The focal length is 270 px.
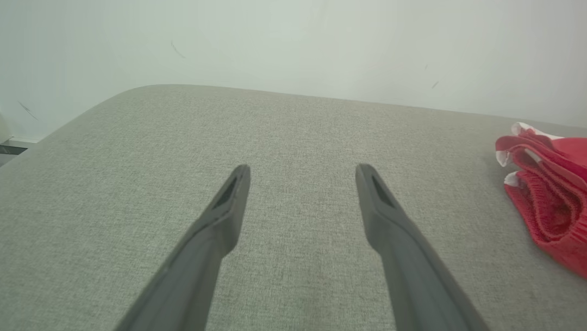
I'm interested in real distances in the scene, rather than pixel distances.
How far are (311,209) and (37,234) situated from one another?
0.706ft

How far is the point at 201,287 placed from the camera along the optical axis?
6.8cm

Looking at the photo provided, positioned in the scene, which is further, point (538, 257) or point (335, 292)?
point (538, 257)

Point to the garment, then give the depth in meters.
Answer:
(576, 219), 0.175 meters

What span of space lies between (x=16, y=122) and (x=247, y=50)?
2.230 ft

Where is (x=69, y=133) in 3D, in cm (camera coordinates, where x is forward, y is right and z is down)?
(32.1, -27.8, -4.0)

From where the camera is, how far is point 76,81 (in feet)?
2.039

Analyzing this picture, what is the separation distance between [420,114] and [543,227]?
0.795ft

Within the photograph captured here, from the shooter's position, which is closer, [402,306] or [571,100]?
[402,306]

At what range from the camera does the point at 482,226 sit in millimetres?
218

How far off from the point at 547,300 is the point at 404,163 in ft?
0.518

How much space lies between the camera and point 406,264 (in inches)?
2.64

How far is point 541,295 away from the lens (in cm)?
17.6

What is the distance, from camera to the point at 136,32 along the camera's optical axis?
0.558 m

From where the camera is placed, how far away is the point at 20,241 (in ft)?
0.628

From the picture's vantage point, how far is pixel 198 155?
275 millimetres

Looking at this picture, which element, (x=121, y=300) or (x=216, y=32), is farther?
(x=216, y=32)

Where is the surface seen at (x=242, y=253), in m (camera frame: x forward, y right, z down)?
(0.191, -0.037, 0.064)
